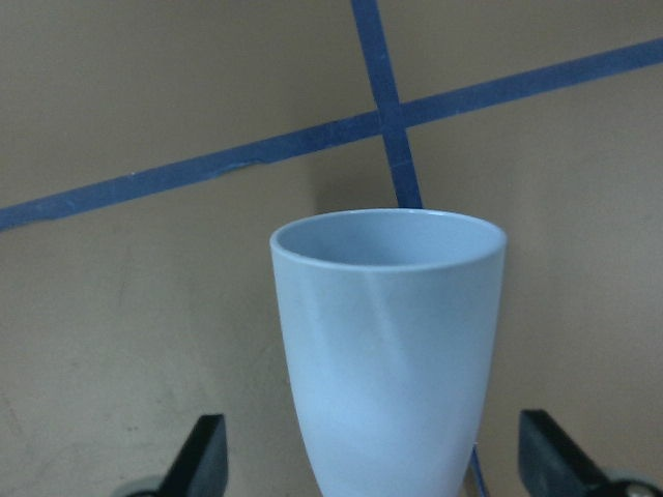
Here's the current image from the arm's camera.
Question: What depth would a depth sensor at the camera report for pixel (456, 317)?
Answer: 5in

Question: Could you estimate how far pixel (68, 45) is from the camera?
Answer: 7in

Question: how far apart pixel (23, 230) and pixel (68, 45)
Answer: 3in

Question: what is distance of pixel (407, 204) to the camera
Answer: 8in

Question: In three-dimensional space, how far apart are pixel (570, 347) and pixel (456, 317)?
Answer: 5in

